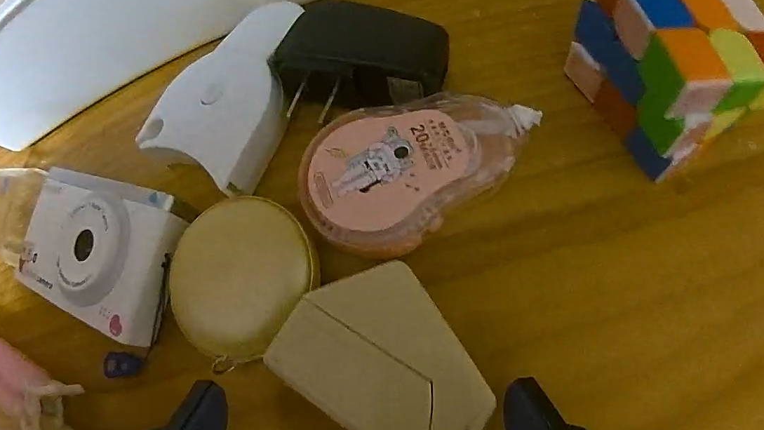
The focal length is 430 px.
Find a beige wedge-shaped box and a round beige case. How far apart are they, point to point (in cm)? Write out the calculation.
Beige wedge-shaped box: pixel (381, 370), depth ~ 11.1 cm
Round beige case: pixel (240, 285), depth ~ 13.1 cm
Gap in the image plane ~ 4.8 cm
Depth gap = 13.1 - 11.1 = 2.0 cm
Total distance = sqrt(gap in the image plane**2 + depth gap**2) = sqrt(4.8**2 + 2.0**2) = 5.2 cm
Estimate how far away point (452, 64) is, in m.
0.149
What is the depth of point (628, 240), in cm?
12.4
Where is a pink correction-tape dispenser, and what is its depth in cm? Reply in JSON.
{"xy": [396, 173], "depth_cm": 12.5}
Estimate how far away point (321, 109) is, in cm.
15.5
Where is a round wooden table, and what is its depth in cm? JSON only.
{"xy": [675, 334], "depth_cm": 11.5}
